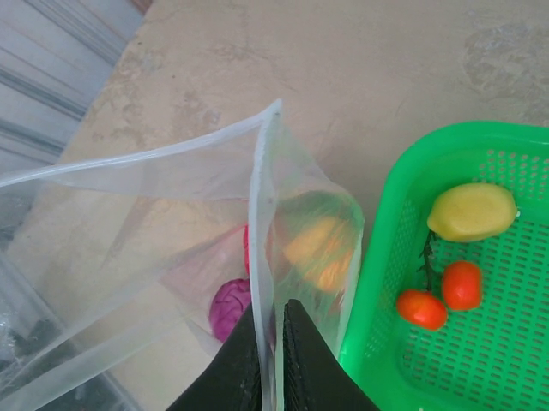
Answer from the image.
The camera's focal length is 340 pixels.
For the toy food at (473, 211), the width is 5.0 centimetres.
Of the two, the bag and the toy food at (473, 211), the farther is the bag.
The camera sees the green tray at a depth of 29.8 centimetres.
